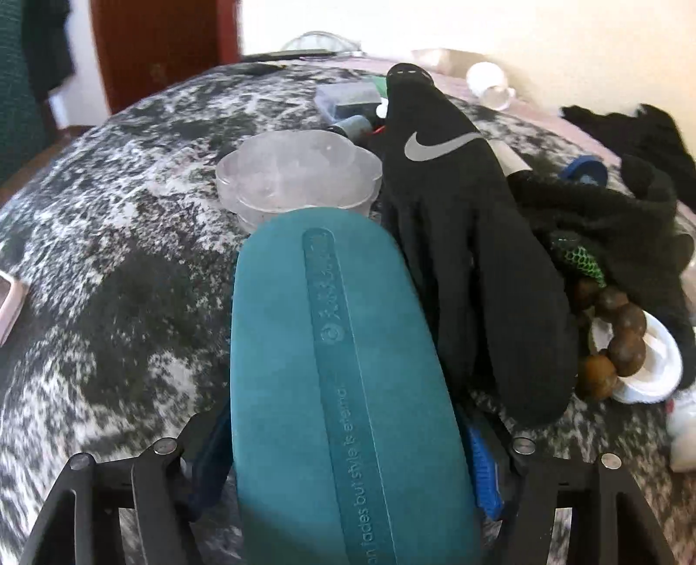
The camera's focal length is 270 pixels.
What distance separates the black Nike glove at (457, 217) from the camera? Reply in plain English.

Roughly 4.0 inches from the viewpoint.

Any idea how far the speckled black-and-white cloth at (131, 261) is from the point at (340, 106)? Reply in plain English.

Just about 8.1 inches.

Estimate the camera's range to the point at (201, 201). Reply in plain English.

6.7 inches.

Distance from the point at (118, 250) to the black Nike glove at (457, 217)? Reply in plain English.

About 6.8 inches.

